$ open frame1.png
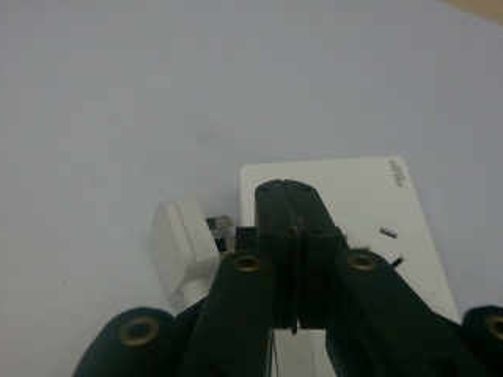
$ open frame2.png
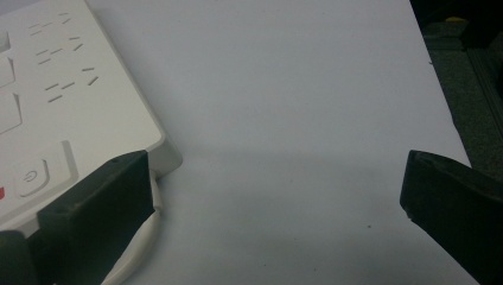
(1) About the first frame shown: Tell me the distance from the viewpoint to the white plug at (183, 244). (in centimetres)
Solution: 13.6 centimetres
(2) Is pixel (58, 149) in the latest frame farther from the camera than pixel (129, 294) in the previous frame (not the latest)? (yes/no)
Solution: no
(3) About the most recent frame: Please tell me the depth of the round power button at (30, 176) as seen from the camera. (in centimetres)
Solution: 12.1 centimetres
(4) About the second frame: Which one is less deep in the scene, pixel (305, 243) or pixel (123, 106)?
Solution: pixel (305, 243)
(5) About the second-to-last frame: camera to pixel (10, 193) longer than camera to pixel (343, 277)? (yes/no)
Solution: yes
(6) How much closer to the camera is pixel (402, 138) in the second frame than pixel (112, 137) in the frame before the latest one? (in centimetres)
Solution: 6.2 centimetres
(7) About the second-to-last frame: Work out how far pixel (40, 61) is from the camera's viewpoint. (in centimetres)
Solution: 23.3 centimetres
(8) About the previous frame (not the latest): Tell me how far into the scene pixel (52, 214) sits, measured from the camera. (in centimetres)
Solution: 17.9 centimetres
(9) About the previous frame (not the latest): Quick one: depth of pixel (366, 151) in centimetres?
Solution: 20.3 centimetres
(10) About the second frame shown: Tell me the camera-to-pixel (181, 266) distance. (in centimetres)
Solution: 11.7 centimetres
